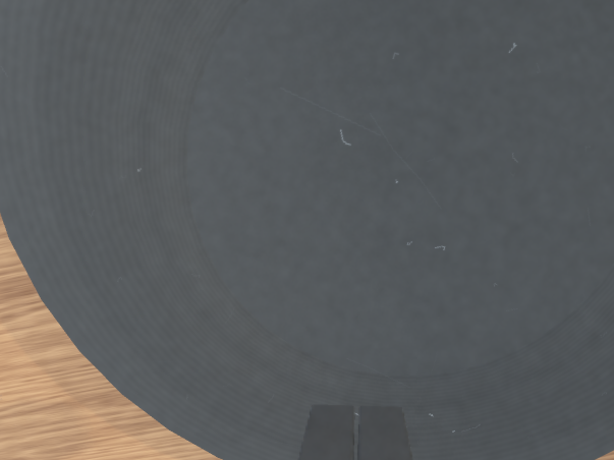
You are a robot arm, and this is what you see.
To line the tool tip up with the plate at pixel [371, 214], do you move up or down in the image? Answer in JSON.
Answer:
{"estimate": "up"}
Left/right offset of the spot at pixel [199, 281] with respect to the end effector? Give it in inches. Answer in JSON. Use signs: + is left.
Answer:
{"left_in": 2.0}
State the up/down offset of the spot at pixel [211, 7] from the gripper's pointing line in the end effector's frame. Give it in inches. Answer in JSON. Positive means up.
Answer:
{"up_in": 3.4}
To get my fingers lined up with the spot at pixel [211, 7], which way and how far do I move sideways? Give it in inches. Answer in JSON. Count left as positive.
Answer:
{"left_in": 1.4}
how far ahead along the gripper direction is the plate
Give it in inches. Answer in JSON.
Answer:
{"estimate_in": 2.2}
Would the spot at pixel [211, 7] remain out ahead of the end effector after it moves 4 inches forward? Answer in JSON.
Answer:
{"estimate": false}
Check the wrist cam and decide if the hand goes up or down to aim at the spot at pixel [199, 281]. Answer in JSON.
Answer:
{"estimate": "up"}
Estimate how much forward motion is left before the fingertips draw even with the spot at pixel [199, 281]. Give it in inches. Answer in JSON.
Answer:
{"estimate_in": 2.0}
